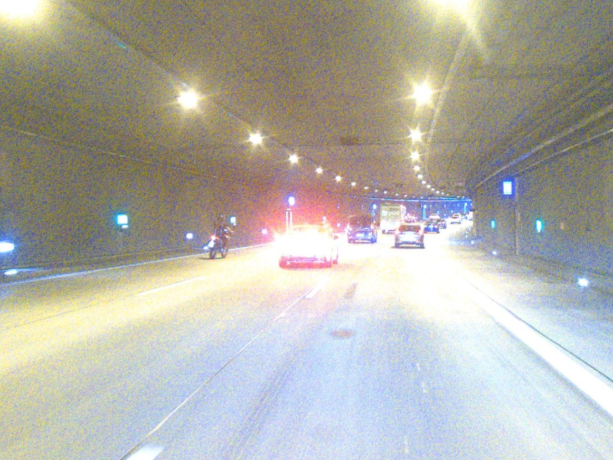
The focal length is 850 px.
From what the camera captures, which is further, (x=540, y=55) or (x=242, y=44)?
(x=540, y=55)

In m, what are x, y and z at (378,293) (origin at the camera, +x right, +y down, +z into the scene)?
(1.58, 1.32, 18.50)

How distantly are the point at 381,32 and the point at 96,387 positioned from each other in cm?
1067

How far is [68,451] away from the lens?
5841 millimetres

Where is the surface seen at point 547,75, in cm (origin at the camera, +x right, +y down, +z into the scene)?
(604, -370, 2085)

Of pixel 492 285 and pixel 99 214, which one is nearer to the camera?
pixel 492 285

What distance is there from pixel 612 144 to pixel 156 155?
22.6 metres

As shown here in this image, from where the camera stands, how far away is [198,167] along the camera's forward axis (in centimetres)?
4576

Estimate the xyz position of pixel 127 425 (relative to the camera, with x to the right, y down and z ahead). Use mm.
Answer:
(-1320, 1388, 6526)

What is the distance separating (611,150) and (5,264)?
643 inches

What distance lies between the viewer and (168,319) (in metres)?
13.5

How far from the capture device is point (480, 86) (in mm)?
23695

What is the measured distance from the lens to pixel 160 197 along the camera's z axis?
39079mm

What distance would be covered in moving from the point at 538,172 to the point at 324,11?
19161 millimetres

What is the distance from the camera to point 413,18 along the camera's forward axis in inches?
618

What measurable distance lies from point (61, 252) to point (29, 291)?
9748 millimetres

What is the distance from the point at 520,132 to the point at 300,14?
21.4 m

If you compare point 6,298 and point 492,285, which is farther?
point 492,285

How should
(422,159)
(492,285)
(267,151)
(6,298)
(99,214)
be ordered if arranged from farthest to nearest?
(422,159), (267,151), (99,214), (492,285), (6,298)

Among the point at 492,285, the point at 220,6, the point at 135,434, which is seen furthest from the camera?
the point at 492,285

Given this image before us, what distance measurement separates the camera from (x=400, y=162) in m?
53.8

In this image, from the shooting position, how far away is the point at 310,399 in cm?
747

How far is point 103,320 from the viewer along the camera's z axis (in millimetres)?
13498
